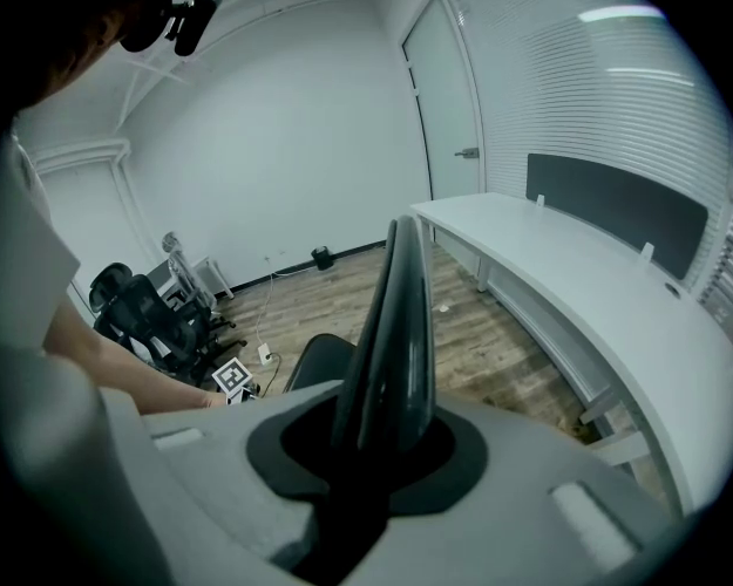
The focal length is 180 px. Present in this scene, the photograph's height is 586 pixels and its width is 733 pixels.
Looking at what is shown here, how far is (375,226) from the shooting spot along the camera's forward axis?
218.0cm

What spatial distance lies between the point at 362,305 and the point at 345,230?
1.135 metres

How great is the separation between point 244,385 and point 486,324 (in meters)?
1.304

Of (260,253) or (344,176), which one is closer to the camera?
(344,176)

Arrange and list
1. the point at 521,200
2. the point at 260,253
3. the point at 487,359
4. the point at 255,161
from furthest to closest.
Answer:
the point at 260,253 → the point at 255,161 → the point at 487,359 → the point at 521,200

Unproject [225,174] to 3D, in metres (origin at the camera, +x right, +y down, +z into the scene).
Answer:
(-1.681, -1.418, 1.565)

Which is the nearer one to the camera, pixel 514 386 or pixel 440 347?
pixel 514 386

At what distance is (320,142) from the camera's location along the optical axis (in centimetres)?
156.1

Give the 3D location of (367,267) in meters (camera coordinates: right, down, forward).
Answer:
(0.013, -0.289, 2.014)

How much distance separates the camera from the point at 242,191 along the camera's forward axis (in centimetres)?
172.1

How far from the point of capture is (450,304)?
1282 millimetres

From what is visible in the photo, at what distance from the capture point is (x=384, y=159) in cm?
172.5

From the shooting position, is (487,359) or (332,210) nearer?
(487,359)

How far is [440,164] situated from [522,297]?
1.379m

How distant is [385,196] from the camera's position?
6.461 feet

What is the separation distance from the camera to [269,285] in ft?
7.565

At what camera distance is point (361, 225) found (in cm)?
215.5

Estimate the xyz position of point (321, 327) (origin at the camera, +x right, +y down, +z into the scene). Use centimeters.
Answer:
(-36.6, 28.3, 142.0)

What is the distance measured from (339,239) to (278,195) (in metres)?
0.923

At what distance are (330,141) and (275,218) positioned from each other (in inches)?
43.46

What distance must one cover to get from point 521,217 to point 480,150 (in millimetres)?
721

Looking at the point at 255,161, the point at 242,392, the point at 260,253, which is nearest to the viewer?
the point at 242,392

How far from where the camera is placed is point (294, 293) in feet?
6.423
